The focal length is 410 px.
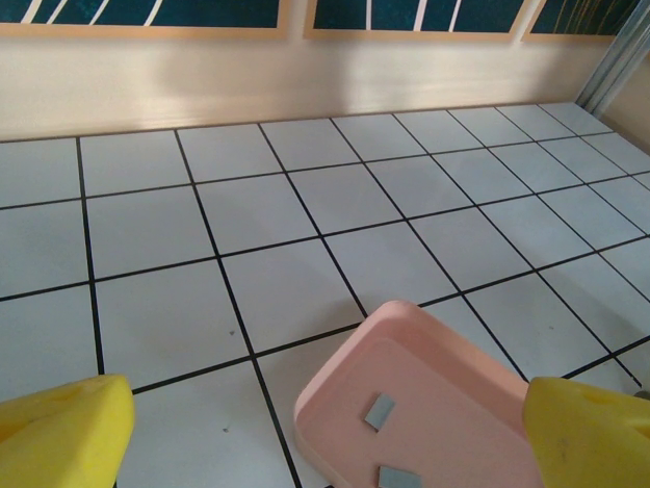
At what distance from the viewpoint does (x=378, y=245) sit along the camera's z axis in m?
0.406

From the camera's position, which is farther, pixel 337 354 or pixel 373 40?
pixel 373 40

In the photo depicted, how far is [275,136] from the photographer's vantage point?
1.639 feet

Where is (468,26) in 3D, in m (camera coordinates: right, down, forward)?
(0.191, -0.290, 0.548)

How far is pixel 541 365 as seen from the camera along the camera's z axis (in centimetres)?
34.2

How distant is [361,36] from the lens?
494 millimetres

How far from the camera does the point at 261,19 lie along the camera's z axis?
432 millimetres

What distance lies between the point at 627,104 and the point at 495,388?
27.27 inches

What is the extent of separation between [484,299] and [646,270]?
0.732 ft

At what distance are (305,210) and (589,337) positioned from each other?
11.47 inches

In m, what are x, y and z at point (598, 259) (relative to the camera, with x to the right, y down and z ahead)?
(0.303, 0.017, 0.453)

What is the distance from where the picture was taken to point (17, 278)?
31.0 cm

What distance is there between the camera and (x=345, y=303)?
1.152 ft

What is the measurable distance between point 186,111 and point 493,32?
0.431 meters

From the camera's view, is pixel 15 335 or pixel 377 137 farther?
pixel 377 137

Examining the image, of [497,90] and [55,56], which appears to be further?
[497,90]

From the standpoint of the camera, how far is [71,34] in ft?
1.218
